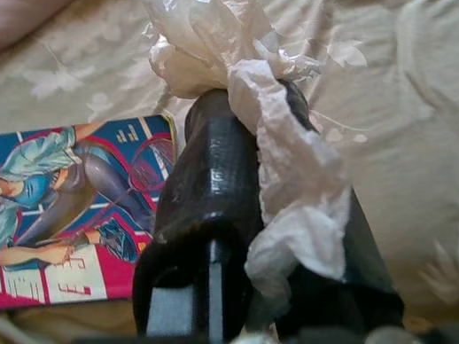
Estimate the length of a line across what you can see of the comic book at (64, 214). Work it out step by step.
Actual span ~ 15.1 cm
Opposite edges: (56, 128), (73, 302)
Apparent span = sqrt((73 - 56)**2 + (302 - 128)**2) = 175 px
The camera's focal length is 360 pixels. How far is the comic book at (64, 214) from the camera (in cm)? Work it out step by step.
Distance from the camera = focal length * actual span / apparent span = 360 * 15.1 / 175 = 31.1 cm
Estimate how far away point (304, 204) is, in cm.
7.8
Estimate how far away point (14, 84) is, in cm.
36.3
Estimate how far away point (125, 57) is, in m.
0.370
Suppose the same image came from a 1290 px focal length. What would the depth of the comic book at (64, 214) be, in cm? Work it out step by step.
Distance from the camera = focal length * actual span / apparent span = 1290 * 15.1 / 175 = 111.3 cm
